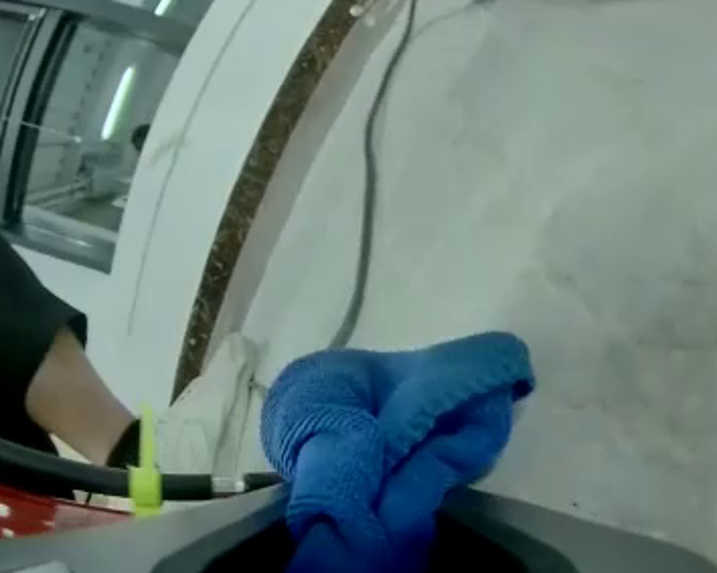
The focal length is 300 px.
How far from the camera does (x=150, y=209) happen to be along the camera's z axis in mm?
847

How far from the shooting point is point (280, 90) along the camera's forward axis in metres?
0.83

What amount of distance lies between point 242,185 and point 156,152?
27.1 centimetres

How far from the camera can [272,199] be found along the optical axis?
2.972 ft

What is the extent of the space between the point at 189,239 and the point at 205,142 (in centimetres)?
29.2

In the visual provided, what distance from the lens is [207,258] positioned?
931 mm

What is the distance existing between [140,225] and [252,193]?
361mm

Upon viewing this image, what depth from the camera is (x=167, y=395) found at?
105.4cm

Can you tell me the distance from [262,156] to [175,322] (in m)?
0.61

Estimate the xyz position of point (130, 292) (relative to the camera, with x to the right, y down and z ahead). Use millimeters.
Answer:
(-757, -3, 908)

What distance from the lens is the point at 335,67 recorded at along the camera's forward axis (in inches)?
32.58

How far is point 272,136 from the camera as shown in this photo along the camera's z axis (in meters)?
0.87

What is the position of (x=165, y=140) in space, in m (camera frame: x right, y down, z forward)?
(-0.552, -0.434, 0.794)

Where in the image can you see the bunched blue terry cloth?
(383, 436)

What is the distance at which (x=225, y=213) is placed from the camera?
90.5cm
